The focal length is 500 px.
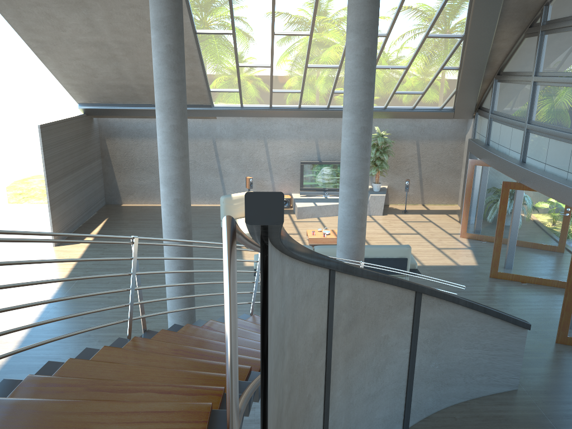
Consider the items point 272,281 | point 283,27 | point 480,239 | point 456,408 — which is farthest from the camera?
point 480,239

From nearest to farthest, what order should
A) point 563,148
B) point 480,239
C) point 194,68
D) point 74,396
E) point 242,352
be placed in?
point 74,396 < point 242,352 < point 563,148 < point 194,68 < point 480,239

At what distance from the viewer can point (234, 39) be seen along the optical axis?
9.94m

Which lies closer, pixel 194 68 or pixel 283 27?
pixel 283 27

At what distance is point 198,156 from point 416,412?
34.7 ft

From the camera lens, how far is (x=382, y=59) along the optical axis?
1078 centimetres

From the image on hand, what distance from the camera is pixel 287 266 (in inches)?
101

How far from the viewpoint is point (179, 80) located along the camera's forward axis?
5907 mm

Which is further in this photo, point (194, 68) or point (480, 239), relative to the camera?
point (480, 239)

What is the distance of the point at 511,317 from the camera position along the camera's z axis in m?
6.01

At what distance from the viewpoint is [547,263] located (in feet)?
31.2

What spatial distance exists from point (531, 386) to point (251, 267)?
5583 millimetres

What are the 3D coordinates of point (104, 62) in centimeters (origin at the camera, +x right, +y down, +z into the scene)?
(-401, -334, 1092)

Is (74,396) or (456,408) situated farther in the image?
(456,408)

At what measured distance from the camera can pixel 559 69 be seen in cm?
852

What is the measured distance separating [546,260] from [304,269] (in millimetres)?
8125

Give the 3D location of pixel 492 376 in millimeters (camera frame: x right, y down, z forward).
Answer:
(2608, 2038, 6243)

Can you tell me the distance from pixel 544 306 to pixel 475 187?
3.89 meters

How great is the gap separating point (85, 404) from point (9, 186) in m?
17.2

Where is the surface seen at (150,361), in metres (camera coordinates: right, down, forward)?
(-0.81, 0.88, 2.96)

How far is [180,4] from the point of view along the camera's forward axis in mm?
5741

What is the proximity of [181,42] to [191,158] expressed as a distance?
896 centimetres

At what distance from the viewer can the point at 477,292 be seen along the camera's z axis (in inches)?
365
